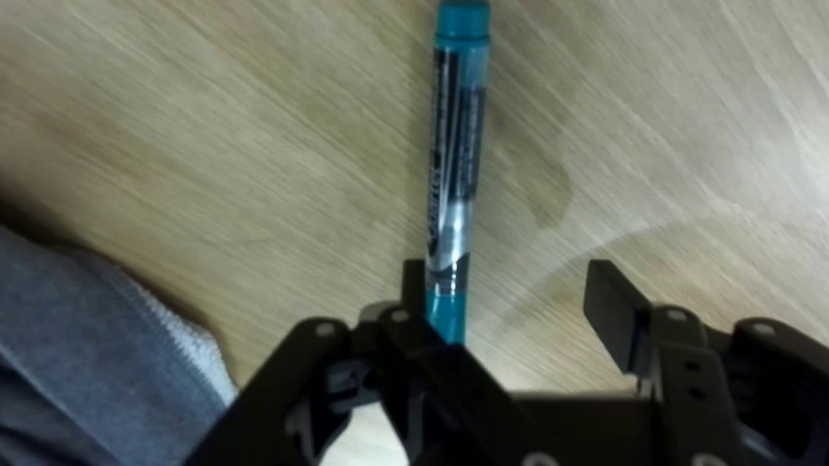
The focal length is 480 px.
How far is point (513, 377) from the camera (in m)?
0.225
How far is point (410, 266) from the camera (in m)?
0.154
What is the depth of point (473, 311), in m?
0.200
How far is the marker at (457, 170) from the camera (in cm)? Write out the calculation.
Real size ~ 1.4 cm
Edges: (431, 169), (478, 172)
Size in pixels = sqrt((478 - 431)**2 + (172 - 169)**2) = 47 px
Depth = focal length * real size / size in pixels = 480 * 1.4 / 47 = 14.3 cm
